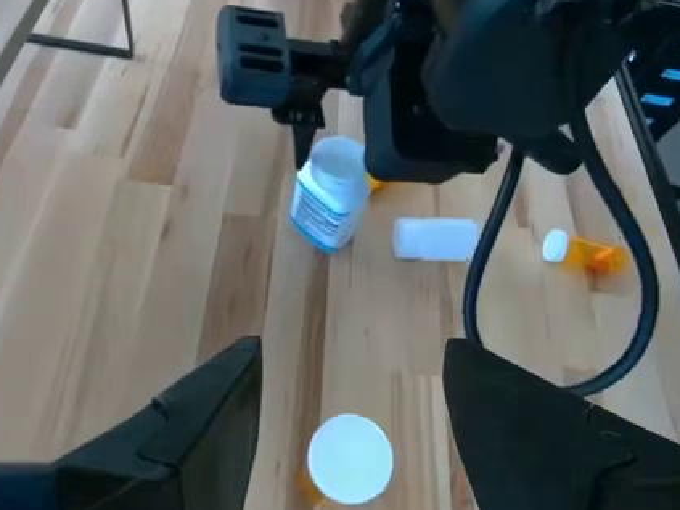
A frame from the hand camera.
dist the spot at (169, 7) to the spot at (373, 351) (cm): 41.8
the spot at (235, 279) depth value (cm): 38.7
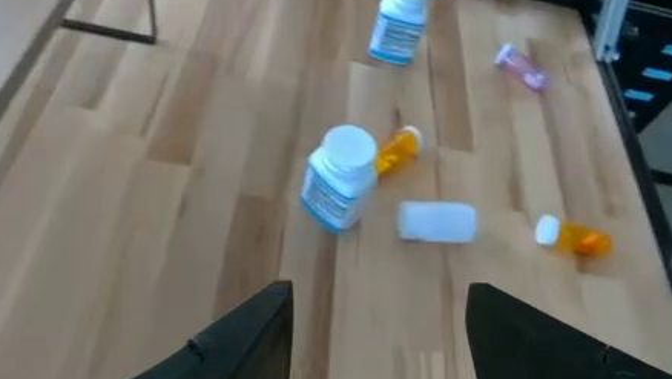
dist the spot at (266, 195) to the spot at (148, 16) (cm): 25.6
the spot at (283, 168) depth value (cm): 44.8
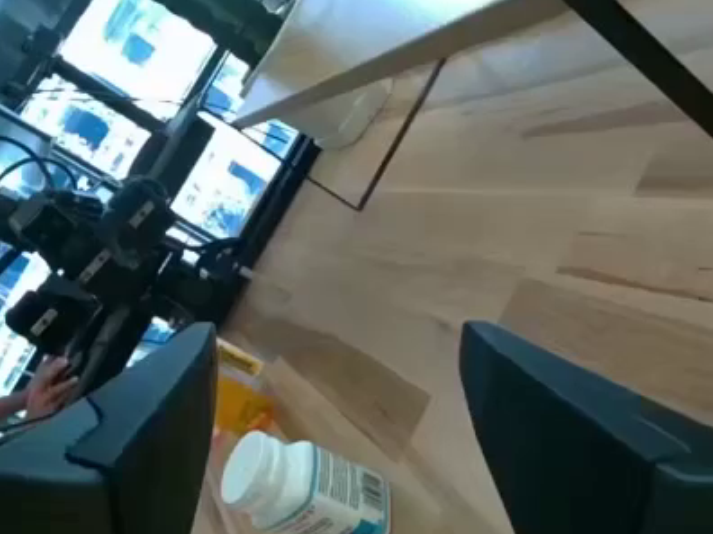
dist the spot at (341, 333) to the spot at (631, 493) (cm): 41.8
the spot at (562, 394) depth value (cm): 7.9
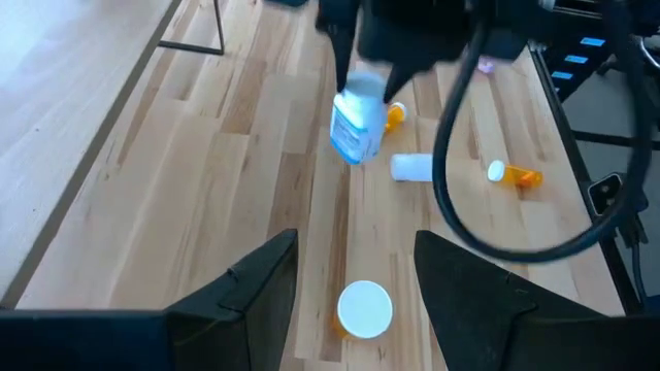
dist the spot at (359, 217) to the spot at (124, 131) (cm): 30.7
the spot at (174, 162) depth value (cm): 39.5
